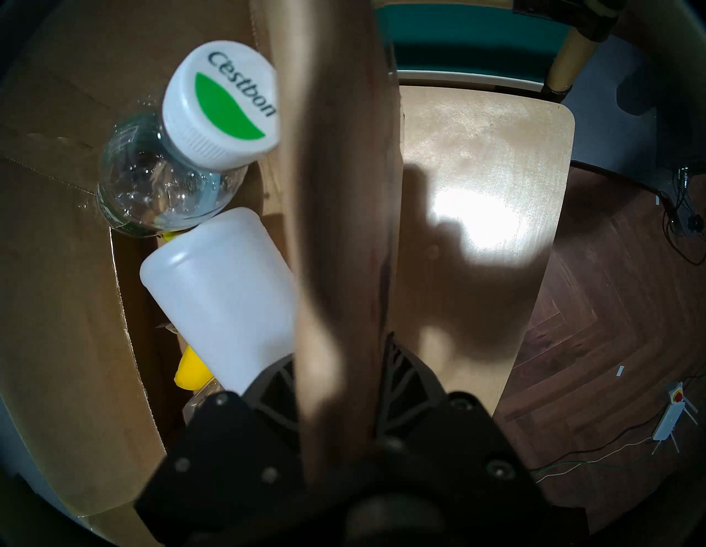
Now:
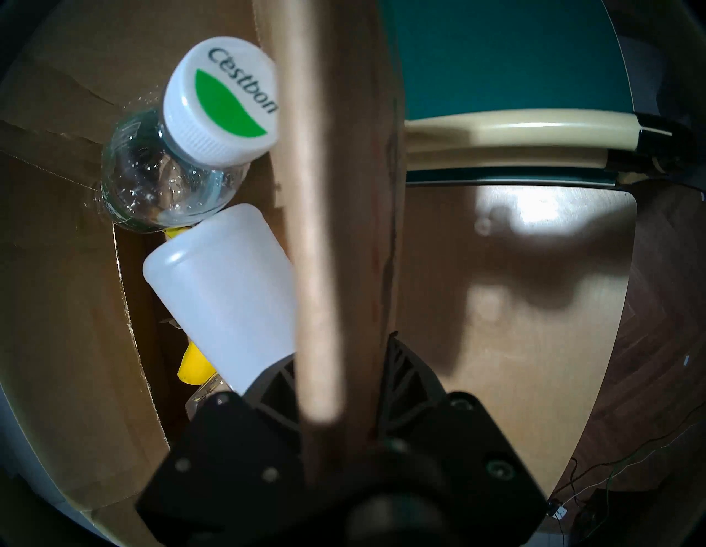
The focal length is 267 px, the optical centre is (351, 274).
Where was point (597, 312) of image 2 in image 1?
[503, 261]
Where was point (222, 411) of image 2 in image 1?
on the gripper
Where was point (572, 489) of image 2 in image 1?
hidden
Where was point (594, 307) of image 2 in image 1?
[499, 254]
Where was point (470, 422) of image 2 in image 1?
on the gripper
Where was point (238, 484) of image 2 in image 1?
on the gripper
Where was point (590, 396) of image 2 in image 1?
[491, 380]
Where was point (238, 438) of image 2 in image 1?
on the gripper
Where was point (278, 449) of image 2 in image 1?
on the gripper
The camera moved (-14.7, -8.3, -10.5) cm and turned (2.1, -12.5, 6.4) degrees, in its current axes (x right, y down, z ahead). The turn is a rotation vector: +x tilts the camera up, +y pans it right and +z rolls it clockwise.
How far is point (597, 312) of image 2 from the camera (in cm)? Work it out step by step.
In image 1: (503, 261)
Lens distortion: too large to triangulate
Estimated depth ~ 34.8 cm
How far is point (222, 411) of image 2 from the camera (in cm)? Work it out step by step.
In image 1: it moves with the camera, so can't triangulate
Estimated depth ~ 7.2 cm
